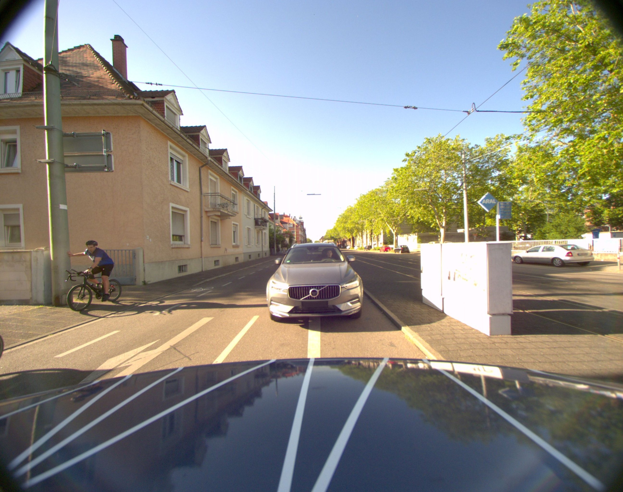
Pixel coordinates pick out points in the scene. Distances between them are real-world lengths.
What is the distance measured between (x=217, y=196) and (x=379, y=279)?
13.5 meters

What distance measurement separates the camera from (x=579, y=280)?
8.41 metres

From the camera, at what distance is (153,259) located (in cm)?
991

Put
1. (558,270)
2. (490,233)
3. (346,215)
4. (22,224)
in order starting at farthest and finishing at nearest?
(346,215), (490,233), (558,270), (22,224)

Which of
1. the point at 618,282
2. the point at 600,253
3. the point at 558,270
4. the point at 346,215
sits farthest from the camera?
the point at 346,215

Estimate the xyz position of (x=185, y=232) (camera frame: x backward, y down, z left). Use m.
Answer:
(-12.49, -0.92, 7.28)

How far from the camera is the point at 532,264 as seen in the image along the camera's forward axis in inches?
631

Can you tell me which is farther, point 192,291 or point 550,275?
point 550,275

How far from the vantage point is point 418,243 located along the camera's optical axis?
138 ft

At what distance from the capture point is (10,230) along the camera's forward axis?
9.63 meters

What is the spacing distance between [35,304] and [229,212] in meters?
13.7

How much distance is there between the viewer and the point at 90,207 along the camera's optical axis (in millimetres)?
9220

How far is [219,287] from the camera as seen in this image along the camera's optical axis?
31.6 feet

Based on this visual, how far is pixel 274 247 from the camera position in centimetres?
4081

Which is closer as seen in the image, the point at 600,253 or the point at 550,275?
the point at 550,275

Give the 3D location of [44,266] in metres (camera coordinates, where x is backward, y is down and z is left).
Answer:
(-5.87, 0.49, 7.19)

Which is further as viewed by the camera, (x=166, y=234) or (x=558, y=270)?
(x=558, y=270)

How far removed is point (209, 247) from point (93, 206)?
6.58 metres

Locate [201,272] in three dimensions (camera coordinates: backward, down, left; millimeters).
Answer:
(-13861, 1515, 7063)

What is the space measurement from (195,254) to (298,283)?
38.0 feet

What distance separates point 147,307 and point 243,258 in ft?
50.3

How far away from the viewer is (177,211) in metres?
11.8

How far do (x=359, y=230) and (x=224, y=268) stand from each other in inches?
2658
